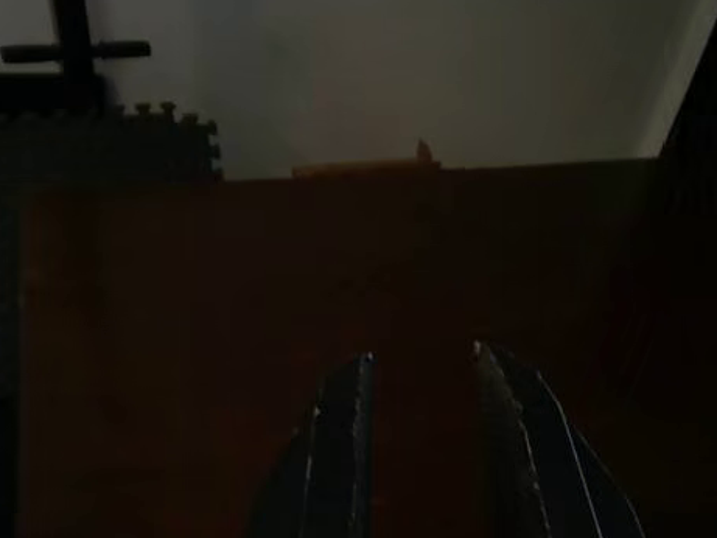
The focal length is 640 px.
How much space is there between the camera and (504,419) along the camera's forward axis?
87 millimetres

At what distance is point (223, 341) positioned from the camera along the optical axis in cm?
38.5

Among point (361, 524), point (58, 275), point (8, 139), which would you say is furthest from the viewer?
point (8, 139)

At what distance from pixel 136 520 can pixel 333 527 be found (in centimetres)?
24.1

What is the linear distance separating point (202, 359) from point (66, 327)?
8.7 centimetres

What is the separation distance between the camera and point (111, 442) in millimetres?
311

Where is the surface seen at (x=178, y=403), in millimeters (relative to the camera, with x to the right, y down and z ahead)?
(-97, 72, 337)

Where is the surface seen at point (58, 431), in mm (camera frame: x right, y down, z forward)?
(-150, 81, 315)

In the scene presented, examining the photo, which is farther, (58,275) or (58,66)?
(58,66)

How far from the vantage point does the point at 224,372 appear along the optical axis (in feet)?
1.183

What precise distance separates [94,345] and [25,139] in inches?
31.13

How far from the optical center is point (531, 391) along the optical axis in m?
0.090

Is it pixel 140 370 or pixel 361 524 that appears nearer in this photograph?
pixel 361 524

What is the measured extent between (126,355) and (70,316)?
0.174 feet

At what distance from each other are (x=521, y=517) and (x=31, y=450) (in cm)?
29.7

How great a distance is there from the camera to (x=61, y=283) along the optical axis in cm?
41.4

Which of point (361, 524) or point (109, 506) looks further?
point (109, 506)

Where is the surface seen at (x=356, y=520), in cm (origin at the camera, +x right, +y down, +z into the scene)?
(0.0, 2.9, 7.2)

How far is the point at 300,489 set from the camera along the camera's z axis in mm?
76

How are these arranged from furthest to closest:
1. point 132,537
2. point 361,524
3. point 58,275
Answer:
point 58,275, point 132,537, point 361,524

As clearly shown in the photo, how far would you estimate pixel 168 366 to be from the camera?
361mm

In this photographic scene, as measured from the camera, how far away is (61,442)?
31.0 cm
